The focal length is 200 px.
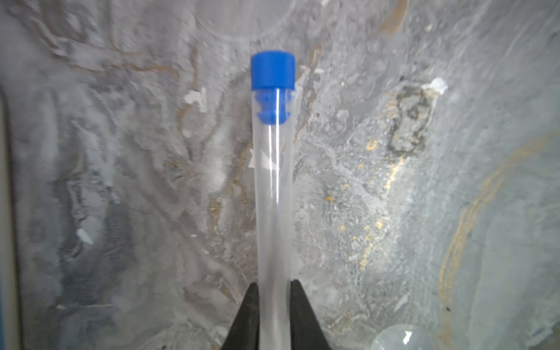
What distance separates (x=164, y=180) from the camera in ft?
0.39

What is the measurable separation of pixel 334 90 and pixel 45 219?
0.668 feet

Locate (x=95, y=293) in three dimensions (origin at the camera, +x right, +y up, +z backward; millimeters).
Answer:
(-128, -75, -140)

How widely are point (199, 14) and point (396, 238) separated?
0.15 metres

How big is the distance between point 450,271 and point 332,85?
0.12 m

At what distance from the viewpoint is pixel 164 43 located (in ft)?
0.35

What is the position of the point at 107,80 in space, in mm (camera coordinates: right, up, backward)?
(-97, 55, -114)

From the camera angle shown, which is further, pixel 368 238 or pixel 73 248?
pixel 73 248

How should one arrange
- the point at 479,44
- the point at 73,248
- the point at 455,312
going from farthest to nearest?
the point at 73,248, the point at 455,312, the point at 479,44

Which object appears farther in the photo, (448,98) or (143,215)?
(143,215)

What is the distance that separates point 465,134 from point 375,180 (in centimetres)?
4.6

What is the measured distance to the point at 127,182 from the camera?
0.403 feet

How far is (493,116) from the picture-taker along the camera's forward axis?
0.09 metres

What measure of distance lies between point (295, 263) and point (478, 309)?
105 millimetres

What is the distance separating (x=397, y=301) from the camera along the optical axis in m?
0.12

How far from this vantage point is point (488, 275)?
0.348ft

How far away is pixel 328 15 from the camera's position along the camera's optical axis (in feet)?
0.31

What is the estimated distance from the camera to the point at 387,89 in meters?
0.10

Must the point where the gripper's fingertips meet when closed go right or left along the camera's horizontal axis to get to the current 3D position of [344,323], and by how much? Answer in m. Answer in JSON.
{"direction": "right", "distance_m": 0.045}

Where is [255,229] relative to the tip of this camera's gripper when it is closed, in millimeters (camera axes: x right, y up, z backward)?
(-11, 24, -23)

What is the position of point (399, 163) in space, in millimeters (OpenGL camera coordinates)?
(65, 8, -102)

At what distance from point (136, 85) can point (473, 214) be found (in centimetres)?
19.5

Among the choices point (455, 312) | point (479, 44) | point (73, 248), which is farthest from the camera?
point (73, 248)

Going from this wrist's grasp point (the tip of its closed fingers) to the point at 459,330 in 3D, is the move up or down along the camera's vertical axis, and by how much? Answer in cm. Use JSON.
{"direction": "down", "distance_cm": 3.0}

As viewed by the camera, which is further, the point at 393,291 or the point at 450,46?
the point at 393,291

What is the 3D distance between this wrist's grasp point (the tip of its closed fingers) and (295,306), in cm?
2.1

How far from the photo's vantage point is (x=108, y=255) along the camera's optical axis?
13.3cm
